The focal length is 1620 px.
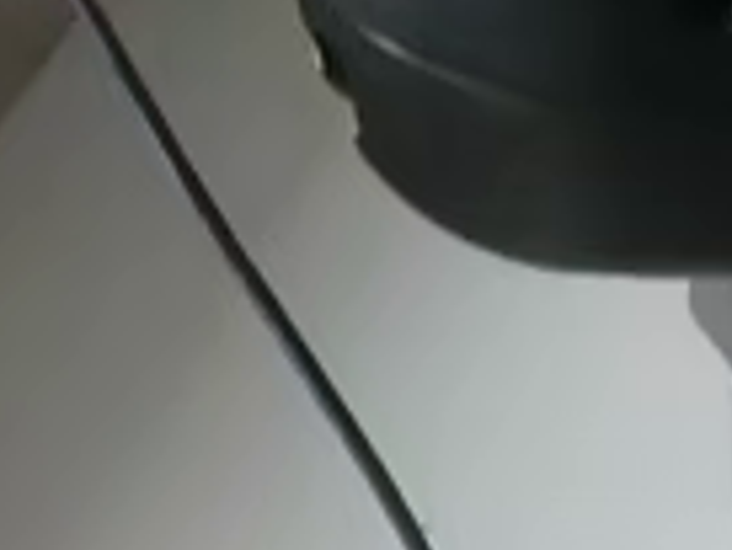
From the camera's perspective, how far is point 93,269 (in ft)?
6.96

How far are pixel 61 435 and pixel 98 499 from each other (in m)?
0.15

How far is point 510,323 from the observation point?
1610 mm

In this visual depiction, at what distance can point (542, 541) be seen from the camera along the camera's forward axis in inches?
54.46

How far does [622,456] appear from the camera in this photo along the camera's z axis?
1401 mm

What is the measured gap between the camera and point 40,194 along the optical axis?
233.7cm

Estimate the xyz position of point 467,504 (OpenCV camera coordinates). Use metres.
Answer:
(0.089, 0.207, 1.465)

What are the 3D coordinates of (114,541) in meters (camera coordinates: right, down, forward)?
(-0.253, 0.275, 1.721)

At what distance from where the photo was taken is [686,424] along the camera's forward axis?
138.4cm

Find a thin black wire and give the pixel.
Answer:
(339,424)

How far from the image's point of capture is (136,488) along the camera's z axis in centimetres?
176.3

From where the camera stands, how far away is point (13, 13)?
2558mm
